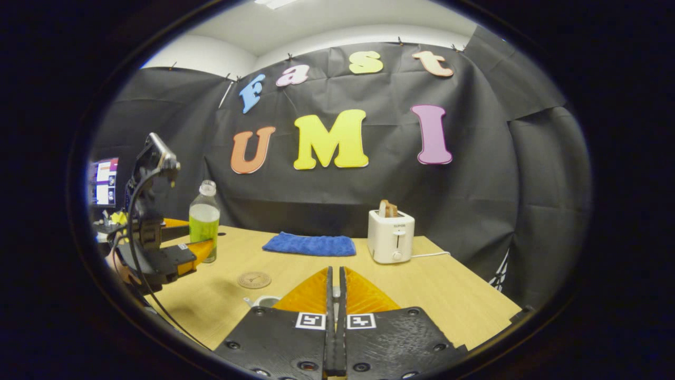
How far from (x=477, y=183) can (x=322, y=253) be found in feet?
2.36

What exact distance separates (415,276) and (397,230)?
163 mm

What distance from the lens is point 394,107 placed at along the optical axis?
66.6cm

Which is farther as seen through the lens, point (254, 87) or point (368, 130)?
point (254, 87)

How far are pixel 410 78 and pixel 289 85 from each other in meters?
0.74

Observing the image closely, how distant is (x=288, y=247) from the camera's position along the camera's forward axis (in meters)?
0.59

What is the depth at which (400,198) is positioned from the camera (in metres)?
0.68

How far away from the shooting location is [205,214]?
0.687ft

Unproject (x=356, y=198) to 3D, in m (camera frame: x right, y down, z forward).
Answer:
(0.071, 0.017, 0.724)

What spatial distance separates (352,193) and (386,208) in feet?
0.66

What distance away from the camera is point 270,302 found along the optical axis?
0.713 feet

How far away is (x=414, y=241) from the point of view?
0.65m

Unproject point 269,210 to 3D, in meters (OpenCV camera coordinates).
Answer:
(-0.367, 0.092, 0.817)

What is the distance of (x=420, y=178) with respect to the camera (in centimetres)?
64.3

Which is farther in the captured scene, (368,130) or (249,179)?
(249,179)

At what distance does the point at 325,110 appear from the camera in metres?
0.77

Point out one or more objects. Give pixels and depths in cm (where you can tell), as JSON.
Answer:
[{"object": "teapot", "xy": [261, 301], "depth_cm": 20.9}, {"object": "blue cloth", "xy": [311, 245], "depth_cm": 61.4}, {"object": "monitor", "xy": [103, 182]}, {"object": "wooden table", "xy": [454, 285], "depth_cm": 29.0}, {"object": "white toaster", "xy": [389, 237], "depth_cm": 47.0}, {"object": "round coaster", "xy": [254, 279], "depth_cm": 35.2}]

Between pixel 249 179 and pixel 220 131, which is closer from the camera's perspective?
pixel 249 179
